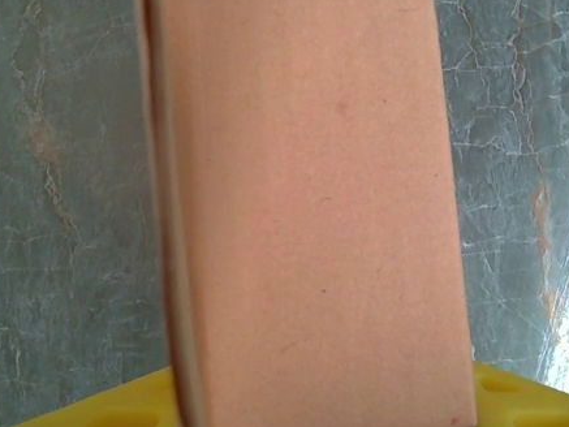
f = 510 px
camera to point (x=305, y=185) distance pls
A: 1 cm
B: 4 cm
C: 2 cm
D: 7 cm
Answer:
D
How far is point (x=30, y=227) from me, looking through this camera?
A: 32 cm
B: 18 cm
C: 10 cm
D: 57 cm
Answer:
B
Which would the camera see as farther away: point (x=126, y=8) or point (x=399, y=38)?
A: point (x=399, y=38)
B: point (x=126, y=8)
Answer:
B
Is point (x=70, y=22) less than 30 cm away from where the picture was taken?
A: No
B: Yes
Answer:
B
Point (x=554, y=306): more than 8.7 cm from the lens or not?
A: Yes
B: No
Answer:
A
